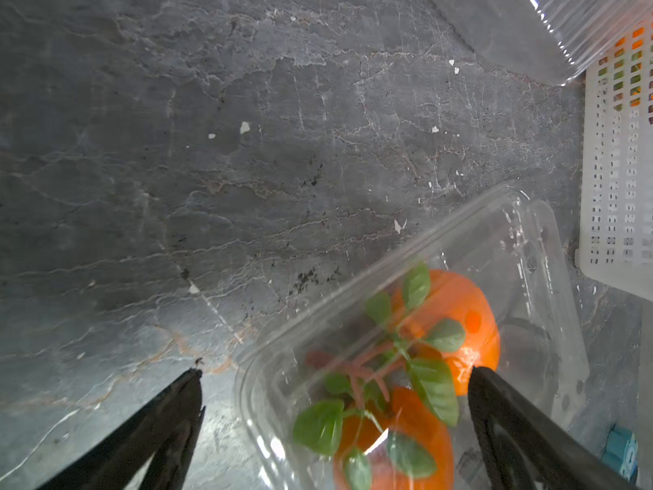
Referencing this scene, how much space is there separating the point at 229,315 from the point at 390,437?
0.303 ft

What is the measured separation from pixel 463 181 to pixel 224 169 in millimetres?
178

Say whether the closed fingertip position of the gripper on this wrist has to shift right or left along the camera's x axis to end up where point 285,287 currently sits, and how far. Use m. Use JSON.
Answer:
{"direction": "left", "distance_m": 0.026}

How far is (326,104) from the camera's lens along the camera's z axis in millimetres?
157

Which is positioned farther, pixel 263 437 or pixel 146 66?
pixel 263 437

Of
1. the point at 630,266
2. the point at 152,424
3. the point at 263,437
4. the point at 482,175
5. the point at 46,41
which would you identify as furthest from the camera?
the point at 630,266

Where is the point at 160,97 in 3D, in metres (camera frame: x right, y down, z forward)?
(-0.073, -0.061, 0.122)

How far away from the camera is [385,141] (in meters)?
0.18

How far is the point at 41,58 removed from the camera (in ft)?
0.34

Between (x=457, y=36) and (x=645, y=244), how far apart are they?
0.25 m

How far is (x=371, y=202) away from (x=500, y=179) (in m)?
0.14

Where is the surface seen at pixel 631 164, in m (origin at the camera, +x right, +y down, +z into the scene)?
(0.299, -0.073, 0.253)

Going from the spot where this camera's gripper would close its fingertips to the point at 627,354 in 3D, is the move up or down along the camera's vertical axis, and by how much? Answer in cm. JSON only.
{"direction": "down", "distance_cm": 10.4}

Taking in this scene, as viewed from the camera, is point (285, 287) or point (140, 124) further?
point (285, 287)

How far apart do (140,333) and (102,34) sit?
11.7cm

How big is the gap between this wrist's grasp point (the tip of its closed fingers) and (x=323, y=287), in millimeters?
70

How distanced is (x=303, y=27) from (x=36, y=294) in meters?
0.17

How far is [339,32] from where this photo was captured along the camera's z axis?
0.16 m

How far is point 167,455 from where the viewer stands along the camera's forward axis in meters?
0.09

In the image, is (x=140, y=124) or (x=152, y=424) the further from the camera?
(x=140, y=124)

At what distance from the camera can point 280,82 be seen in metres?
0.14

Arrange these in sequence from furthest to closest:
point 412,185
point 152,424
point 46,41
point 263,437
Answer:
point 412,185 > point 263,437 > point 46,41 > point 152,424

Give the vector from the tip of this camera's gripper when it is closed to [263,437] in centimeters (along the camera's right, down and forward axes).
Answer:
(-3.7, 4.9, 5.5)

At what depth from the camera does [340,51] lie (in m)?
0.16

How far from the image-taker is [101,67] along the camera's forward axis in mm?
113

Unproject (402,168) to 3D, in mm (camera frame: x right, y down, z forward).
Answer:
(53, -50, 185)

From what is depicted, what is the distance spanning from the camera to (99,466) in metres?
0.06
